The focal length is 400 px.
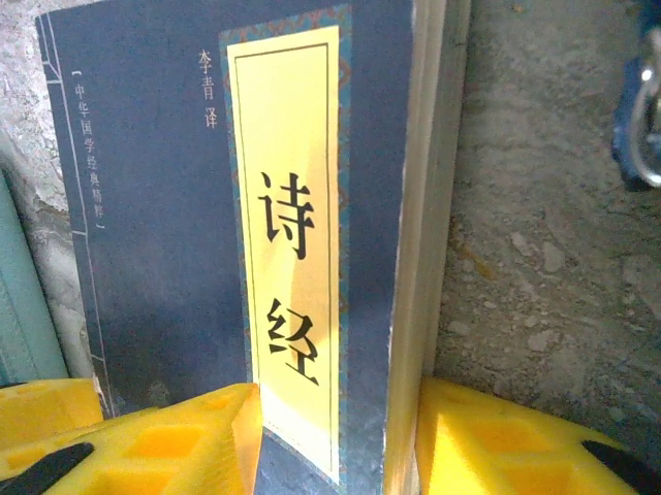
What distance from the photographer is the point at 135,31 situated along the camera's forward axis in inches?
3.97

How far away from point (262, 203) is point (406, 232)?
0.034m

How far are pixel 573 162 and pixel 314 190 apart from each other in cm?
4.6

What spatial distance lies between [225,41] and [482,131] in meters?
0.056

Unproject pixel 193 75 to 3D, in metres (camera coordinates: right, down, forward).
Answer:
(-0.032, -0.040, 0.093)

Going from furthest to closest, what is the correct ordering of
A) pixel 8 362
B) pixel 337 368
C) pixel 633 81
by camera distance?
pixel 8 362 > pixel 337 368 > pixel 633 81

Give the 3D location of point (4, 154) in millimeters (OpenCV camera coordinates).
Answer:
(-144, -41, 176)

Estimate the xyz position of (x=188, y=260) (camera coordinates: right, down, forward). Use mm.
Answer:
(-40, 3, 112)

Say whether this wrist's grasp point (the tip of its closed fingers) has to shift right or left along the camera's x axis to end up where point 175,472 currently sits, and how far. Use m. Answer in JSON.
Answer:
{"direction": "left", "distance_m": 0.024}

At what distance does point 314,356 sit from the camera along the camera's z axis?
0.296 feet

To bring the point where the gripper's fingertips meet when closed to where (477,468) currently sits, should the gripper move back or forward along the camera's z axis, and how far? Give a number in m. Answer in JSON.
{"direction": "back", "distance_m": 0.036}

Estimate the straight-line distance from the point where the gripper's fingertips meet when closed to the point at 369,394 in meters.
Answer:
0.014

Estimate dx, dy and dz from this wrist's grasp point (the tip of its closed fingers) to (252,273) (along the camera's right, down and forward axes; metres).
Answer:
(-0.020, -0.029, 0.004)

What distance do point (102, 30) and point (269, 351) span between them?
97 millimetres

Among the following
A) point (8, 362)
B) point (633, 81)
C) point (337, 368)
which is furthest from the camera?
point (8, 362)

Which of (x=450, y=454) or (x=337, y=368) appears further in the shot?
(x=337, y=368)

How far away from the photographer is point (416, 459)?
0.089m

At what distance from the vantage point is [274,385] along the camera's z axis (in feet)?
0.333

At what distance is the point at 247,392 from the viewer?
8.4cm

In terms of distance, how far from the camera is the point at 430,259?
7.8cm

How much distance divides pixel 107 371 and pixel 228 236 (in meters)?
0.102

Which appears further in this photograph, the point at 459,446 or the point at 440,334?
the point at 440,334

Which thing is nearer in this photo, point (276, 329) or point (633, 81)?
point (633, 81)

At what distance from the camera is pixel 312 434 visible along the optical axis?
0.097 metres

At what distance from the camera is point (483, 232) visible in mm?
79

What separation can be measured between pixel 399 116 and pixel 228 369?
83 mm

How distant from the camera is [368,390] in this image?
83 mm
